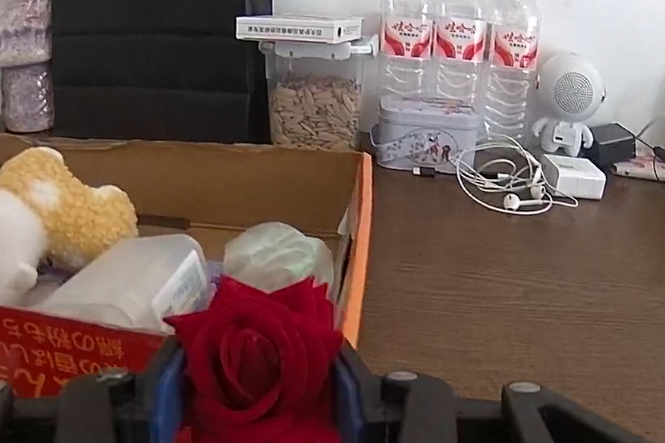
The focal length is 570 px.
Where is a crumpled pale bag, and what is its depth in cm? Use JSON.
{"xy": [280, 258], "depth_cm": 28.8}
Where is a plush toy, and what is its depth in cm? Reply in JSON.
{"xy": [29, 224], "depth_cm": 30.9}
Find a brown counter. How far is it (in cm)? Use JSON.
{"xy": [522, 292], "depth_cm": 36.1}
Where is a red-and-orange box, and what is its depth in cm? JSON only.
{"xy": [29, 349], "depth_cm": 23.0}
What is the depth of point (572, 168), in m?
0.510
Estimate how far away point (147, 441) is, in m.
0.092
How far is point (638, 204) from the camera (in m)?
0.500
